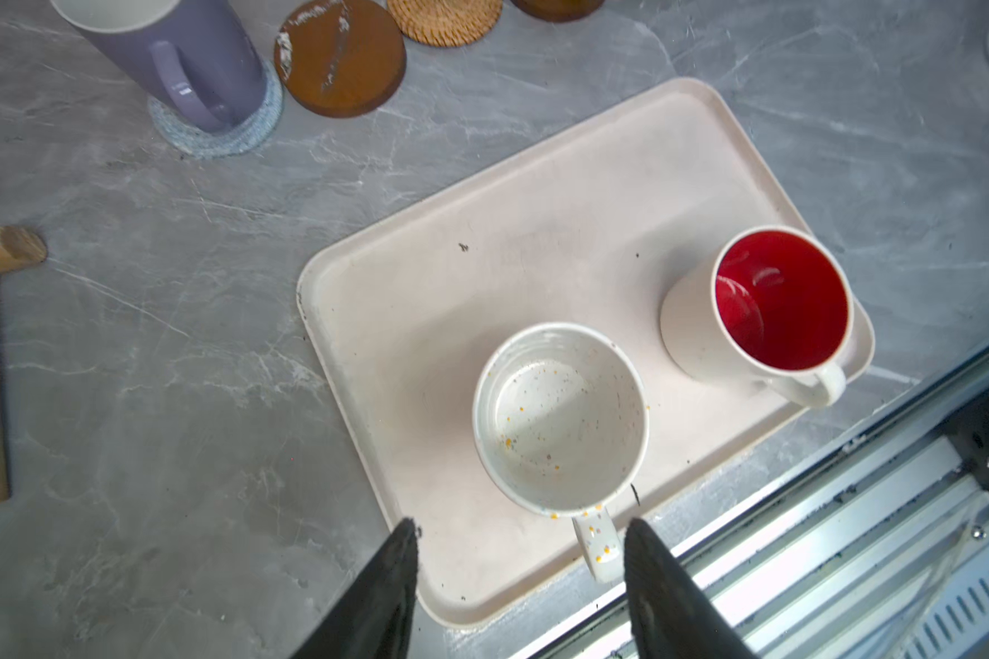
Question: Could you tell me how far to the left or right the lavender mug is from the fingers?
Answer: 22.1 centimetres to the left

Question: How far do the fingertips need to slide left or right to match up with the speckled white cup?
Answer: 2.6 centimetres to the right

Question: Say whether I should move up or down, in my camera's view, to point at the lavender mug.
Answer: up

Question: Measured only along the gripper's pointing direction, how far away from the fingertips is the speckled white cup?
Answer: 15.8 centimetres

